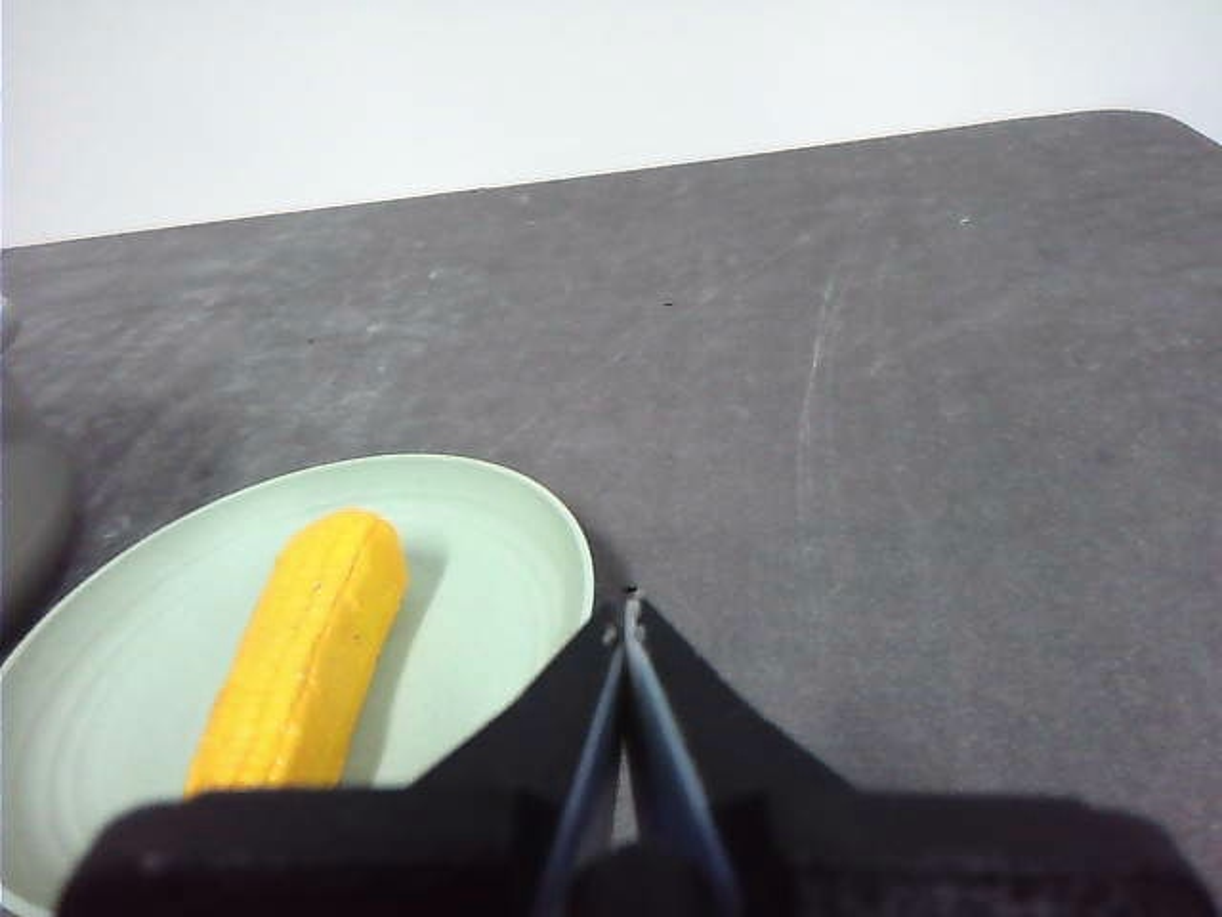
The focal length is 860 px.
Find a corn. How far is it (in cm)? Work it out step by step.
Pixel: (308, 652)
Opposite edges: (241, 638), (367, 689)
Apparent size = √((367 − 241)² + (689 − 638)²) = 136 px
Physical size ≈ 4.1 cm
Distance from the camera = focal length × physical size ÷ apparent size = 860 × 4.1 ÷ 136 = 25.9 cm
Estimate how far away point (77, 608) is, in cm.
31.5
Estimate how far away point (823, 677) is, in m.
0.269
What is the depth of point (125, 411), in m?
0.500
